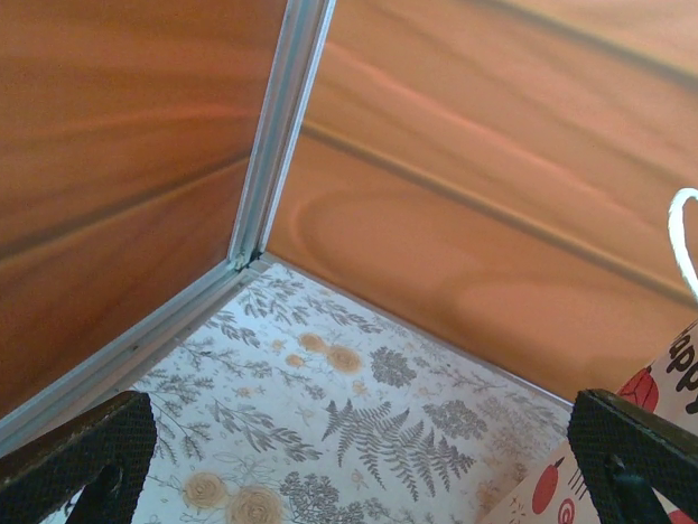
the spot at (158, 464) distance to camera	329 millimetres.
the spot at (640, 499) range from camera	79 millimetres.
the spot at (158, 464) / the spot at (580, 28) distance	554 millimetres.
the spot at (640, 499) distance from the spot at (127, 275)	438 millimetres.
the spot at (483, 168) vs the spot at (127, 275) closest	The spot at (127, 275).
